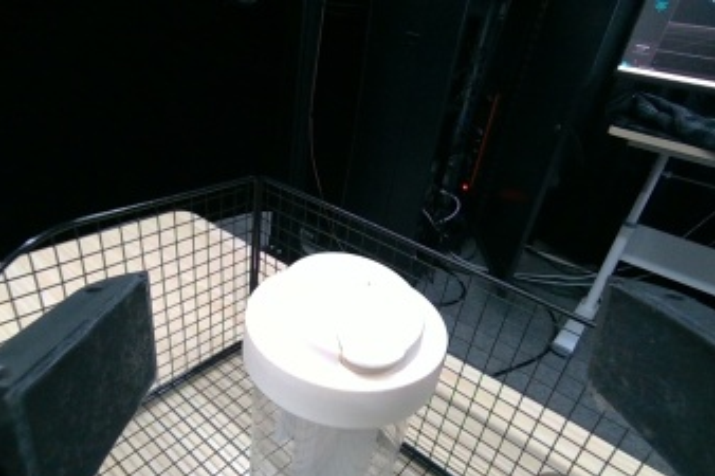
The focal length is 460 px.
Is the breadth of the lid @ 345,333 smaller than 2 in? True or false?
False

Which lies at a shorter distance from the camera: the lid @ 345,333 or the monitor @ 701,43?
The lid

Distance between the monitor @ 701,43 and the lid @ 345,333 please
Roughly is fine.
174 cm

